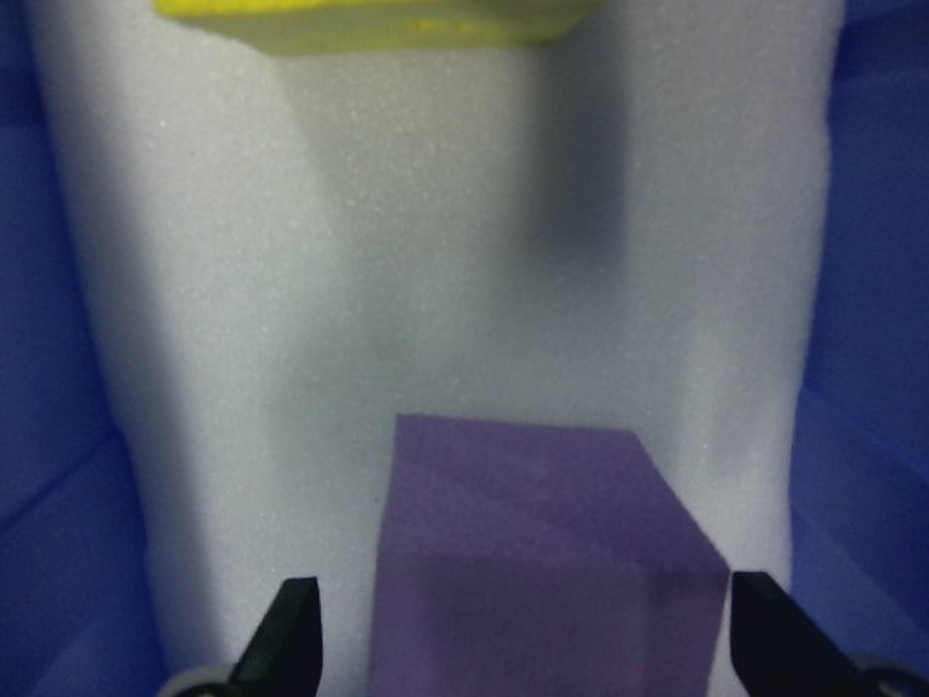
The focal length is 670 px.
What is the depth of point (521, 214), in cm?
15.8
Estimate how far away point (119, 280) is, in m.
0.158
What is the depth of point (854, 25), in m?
0.142
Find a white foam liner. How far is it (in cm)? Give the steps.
Location: (437, 291)
Edge pixels: (100, 348), (804, 348)
Span in the image = 804 - 100 = 704 px
Physical span ≈ 17.2 cm
Depth = focal length × physical span / span in the image = 670 × 17.2 / 704 = 16.4 cm
